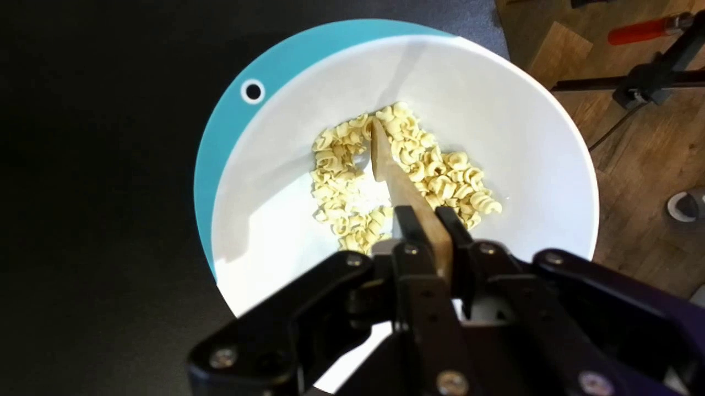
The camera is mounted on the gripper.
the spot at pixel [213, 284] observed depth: 45.4 centimetres
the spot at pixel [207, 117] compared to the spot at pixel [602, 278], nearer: the spot at pixel [602, 278]
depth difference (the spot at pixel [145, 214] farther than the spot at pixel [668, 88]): 5.7 centimetres
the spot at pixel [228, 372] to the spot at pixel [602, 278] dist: 9.8 centimetres
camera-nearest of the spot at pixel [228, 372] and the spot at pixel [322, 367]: the spot at pixel [228, 372]
